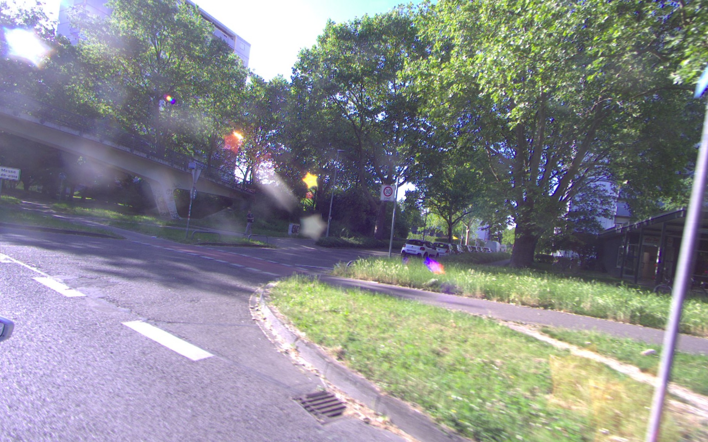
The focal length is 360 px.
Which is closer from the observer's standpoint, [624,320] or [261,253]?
[624,320]

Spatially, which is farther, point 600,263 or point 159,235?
point 600,263

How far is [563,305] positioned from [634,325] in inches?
52.3

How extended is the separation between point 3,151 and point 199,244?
52.8 metres

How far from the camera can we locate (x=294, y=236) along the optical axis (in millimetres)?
30251

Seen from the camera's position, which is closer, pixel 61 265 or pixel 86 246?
pixel 61 265

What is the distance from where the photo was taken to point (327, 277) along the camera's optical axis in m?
10.7

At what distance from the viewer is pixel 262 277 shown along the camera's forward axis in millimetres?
9202

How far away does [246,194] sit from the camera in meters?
38.5

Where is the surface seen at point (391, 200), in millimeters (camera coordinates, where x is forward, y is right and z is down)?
(14045, 1402, -1147)

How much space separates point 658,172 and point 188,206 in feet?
127

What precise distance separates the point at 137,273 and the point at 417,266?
321 inches

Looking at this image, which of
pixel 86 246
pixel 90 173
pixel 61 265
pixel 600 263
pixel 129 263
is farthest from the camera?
pixel 90 173

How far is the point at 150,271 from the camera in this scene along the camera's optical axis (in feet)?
25.9

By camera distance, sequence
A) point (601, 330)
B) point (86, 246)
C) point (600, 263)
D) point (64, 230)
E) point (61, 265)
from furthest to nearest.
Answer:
point (600, 263)
point (64, 230)
point (86, 246)
point (61, 265)
point (601, 330)

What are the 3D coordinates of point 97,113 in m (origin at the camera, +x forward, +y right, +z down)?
(29.34, -20.78, -9.13)

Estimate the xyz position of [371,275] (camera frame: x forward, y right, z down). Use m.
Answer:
(10.92, 0.47, 1.29)

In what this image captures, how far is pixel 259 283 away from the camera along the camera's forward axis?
837 centimetres

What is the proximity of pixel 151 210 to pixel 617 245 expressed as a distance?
135 feet

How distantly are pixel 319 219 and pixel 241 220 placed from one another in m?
14.5

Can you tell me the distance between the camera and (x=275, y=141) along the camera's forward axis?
42396 millimetres

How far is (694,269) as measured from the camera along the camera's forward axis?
97.2 inches

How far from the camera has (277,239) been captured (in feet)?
85.4
